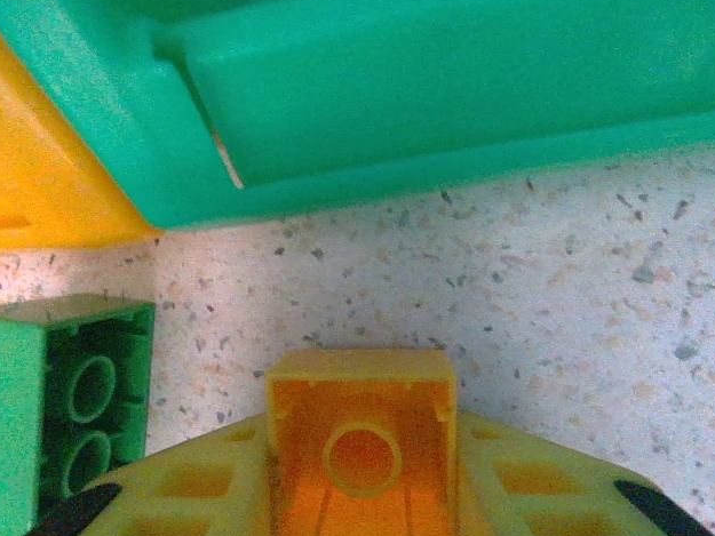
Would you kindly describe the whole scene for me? This is a close-up view of a pale, speckled surface with hollow plastic toy bricks on the left and at the bottom centre, where two gripper fingers come in from the bottom edge. A big green plastic object runs across the top, with a yellow-orange plastic piece beside it at the upper left.
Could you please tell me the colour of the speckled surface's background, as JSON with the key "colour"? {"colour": "white"}
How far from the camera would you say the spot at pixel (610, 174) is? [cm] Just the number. 9
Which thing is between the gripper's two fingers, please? An orange toy brick is between the gripper's two fingers.
